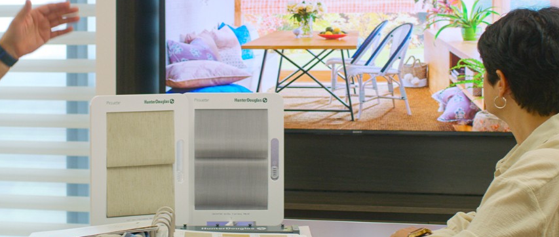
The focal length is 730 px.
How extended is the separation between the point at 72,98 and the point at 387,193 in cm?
176

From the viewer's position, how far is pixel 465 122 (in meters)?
3.87

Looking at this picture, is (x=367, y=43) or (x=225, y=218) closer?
(x=225, y=218)

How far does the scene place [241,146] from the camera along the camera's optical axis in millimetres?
2444

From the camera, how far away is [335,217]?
3829mm

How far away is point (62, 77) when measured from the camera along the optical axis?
3.95m

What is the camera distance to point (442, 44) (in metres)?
3.88

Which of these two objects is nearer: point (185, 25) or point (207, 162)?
point (207, 162)

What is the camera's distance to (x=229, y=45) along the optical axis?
13.3 feet

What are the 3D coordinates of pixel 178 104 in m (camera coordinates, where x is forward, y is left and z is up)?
(2.41, 0.34, 0.05)

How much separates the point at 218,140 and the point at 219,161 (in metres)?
0.07

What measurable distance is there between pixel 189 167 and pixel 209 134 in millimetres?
127

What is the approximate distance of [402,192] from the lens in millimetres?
3919

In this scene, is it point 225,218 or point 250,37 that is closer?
point 225,218

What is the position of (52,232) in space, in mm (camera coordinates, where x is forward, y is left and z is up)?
(2039, 645, -322)

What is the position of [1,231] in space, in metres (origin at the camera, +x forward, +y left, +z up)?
(3.85, 1.49, -0.61)

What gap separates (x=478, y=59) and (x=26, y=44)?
2.39 metres

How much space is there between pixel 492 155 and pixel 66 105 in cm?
228

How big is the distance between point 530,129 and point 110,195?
129 centimetres

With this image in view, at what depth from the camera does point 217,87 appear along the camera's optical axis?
4043 mm

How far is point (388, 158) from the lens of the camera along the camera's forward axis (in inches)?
154
